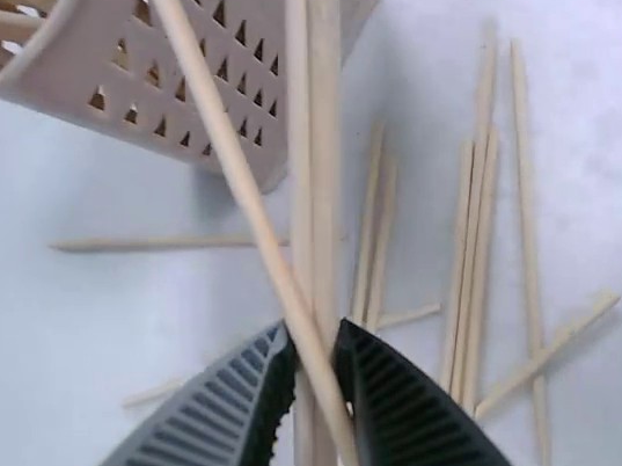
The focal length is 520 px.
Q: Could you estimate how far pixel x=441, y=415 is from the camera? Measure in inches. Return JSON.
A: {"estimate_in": 3.7}
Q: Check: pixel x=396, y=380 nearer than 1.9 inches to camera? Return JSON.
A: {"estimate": false}
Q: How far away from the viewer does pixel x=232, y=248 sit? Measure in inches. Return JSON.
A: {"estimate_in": 11.7}
